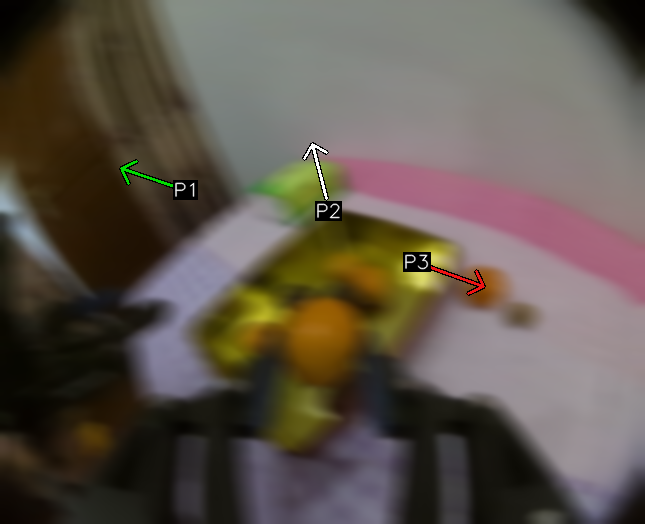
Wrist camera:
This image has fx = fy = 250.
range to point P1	73.2 cm
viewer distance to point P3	19.8 cm
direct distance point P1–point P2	85.5 cm
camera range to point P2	60.7 cm
